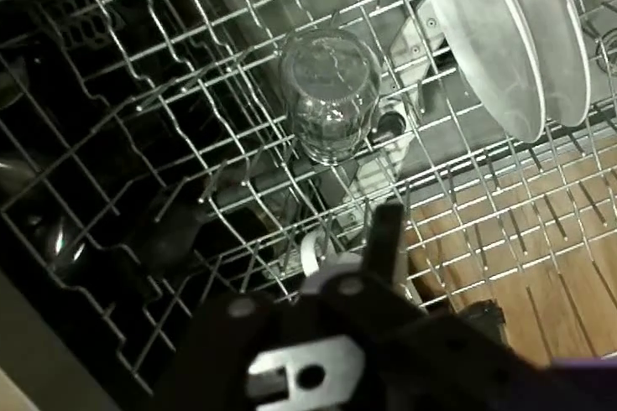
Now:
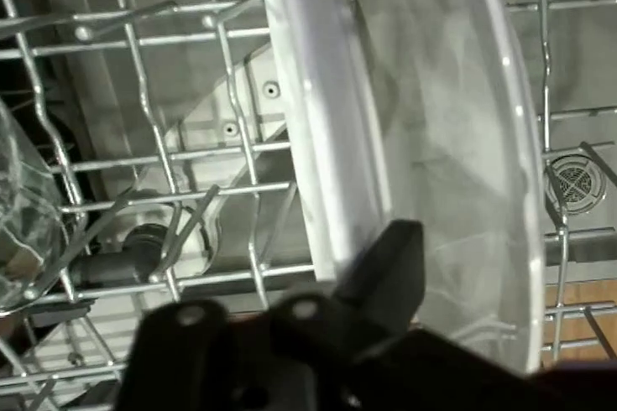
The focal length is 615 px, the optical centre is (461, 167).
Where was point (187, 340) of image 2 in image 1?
on the gripper
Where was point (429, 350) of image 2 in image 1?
on the gripper
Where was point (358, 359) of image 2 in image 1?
on the gripper
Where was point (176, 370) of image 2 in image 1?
on the gripper
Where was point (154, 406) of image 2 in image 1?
on the gripper
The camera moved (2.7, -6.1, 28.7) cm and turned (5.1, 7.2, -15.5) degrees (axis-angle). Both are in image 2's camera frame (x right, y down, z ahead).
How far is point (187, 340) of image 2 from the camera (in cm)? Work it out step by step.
In image 1: it moves with the camera, so can't triangulate
Depth ~ 9.8 cm
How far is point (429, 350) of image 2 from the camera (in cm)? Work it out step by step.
In image 1: it moves with the camera, so can't triangulate
Depth ~ 9.0 cm
